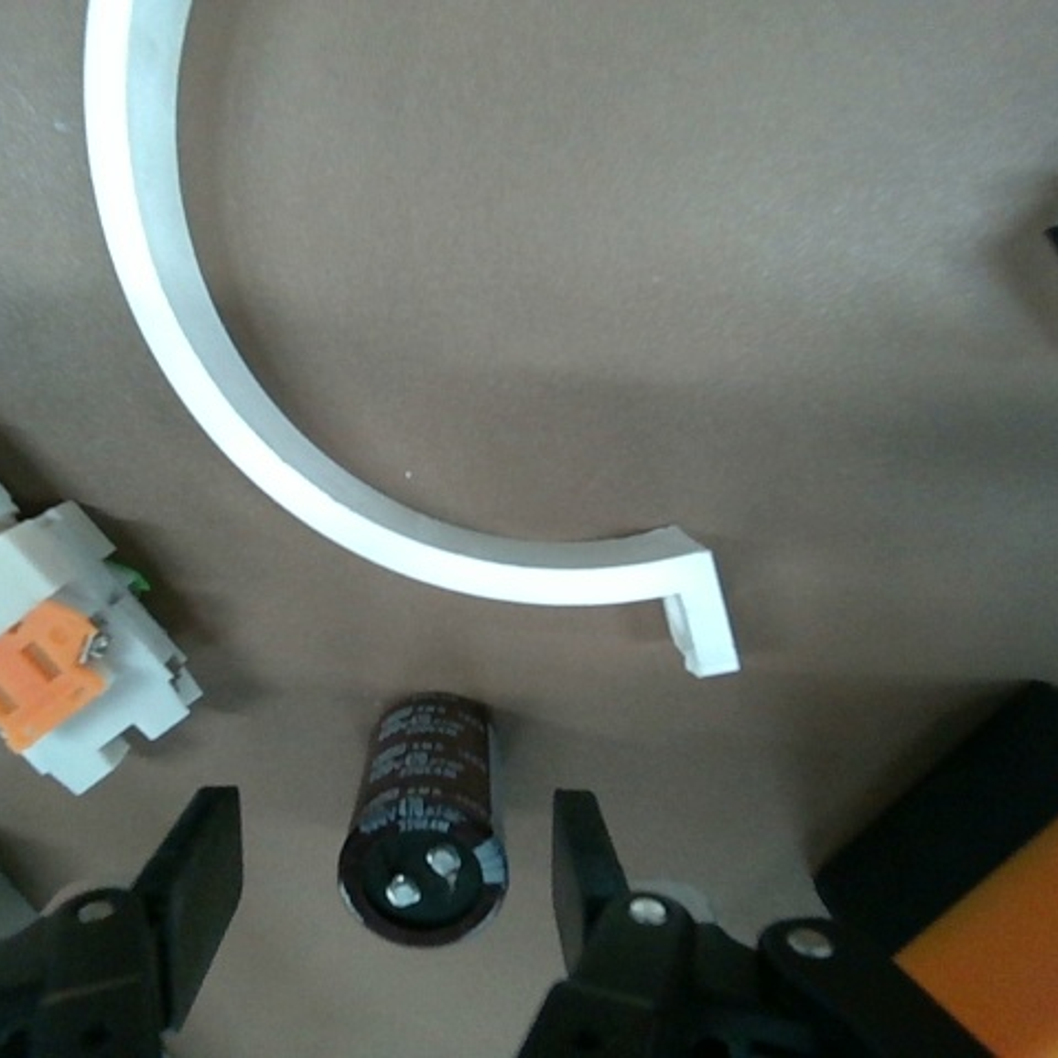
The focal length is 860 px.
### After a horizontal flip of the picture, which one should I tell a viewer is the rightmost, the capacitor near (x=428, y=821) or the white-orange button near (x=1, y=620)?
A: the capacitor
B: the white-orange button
B

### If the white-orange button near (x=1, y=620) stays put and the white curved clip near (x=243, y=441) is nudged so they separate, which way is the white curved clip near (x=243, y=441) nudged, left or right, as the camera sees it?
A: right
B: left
A

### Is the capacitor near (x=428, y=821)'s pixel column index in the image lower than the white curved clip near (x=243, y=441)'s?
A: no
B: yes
A

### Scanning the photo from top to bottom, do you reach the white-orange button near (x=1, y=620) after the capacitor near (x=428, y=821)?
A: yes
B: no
B

